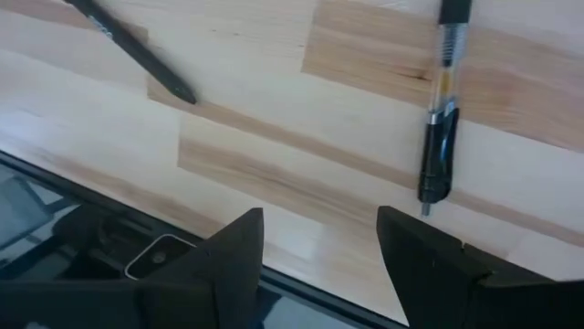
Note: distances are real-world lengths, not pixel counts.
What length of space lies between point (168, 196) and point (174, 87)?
3.43 inches

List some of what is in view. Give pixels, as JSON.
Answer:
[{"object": "clear-barrelled pen", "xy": [438, 145]}]

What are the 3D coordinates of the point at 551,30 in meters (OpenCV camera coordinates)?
(0.107, -0.056, 0.122)

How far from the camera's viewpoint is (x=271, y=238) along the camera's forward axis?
0.212m

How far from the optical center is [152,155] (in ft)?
0.716

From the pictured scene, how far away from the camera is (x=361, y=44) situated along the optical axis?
0.480 ft

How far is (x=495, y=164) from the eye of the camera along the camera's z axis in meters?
0.147

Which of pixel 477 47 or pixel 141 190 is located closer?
pixel 477 47

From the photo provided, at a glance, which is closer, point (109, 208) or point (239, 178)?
point (239, 178)

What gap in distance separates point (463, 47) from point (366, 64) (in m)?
0.043

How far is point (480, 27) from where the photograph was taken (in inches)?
5.07

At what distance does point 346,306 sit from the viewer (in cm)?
21.3

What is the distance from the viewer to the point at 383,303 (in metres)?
0.202

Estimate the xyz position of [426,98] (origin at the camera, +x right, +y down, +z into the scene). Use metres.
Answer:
(0.066, -0.033, 0.146)

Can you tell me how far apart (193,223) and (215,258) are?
176mm

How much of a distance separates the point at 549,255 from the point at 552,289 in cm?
15.3

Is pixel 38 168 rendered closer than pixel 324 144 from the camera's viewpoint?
No

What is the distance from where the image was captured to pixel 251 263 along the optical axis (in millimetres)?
86
